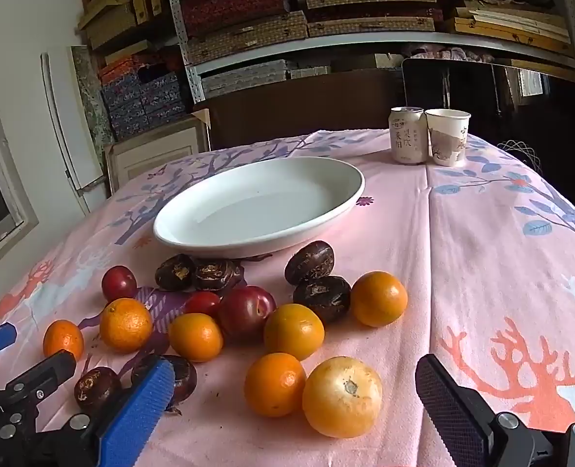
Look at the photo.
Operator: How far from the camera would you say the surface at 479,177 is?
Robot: around 35.6 centimetres
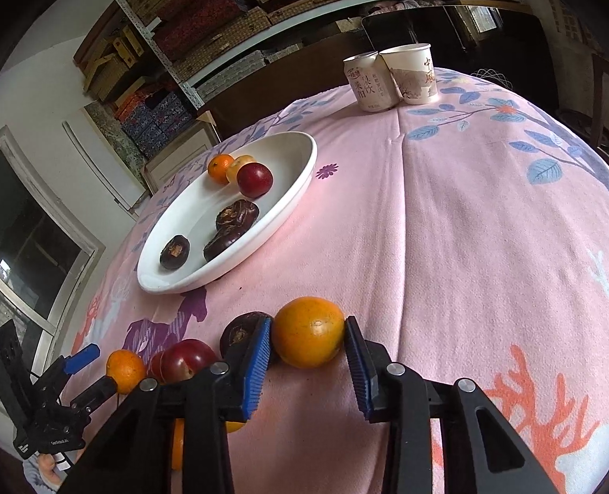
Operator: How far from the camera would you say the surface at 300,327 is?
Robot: around 10.4 centimetres
